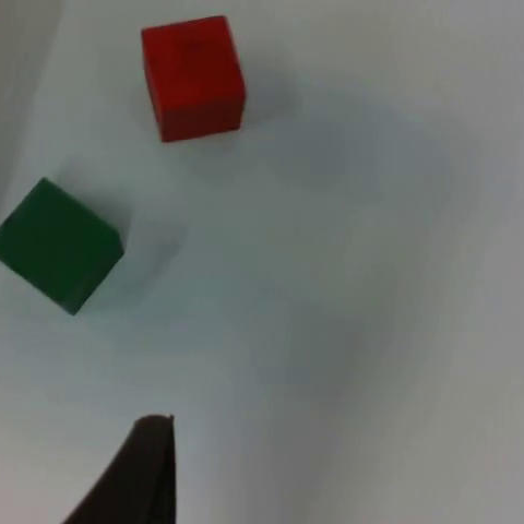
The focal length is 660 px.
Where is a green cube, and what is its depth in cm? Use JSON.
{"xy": [55, 245], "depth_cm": 34.5}
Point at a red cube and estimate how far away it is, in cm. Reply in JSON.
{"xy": [193, 75], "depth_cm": 36.6}
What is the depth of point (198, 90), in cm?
36.5
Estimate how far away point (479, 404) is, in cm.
38.4
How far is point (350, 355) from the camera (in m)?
0.387
